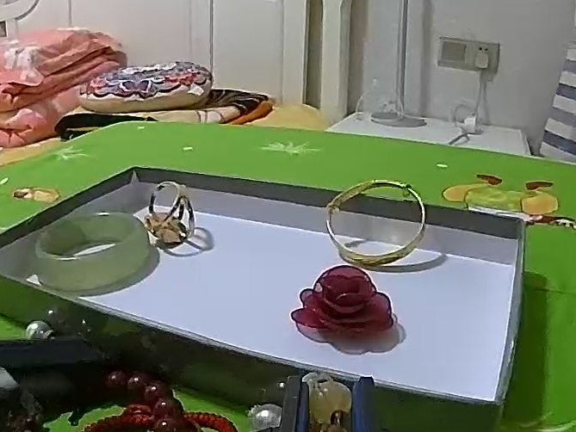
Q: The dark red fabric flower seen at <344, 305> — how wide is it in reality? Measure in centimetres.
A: Somewhere near 4.3 cm.
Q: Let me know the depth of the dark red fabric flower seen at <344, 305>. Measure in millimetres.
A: 244 mm, roughly.
